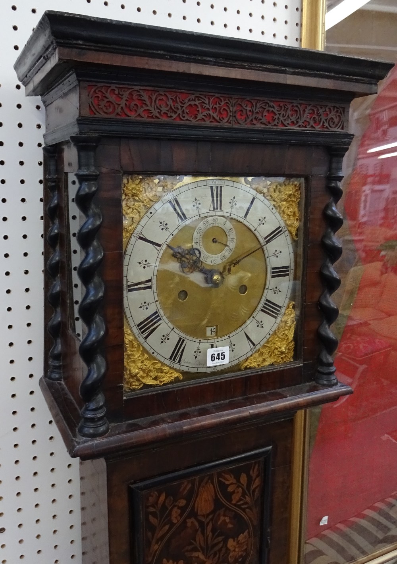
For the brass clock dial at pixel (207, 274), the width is 26.0cm.
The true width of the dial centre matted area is 15.8cm.
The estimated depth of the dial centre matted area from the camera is 95.7cm.
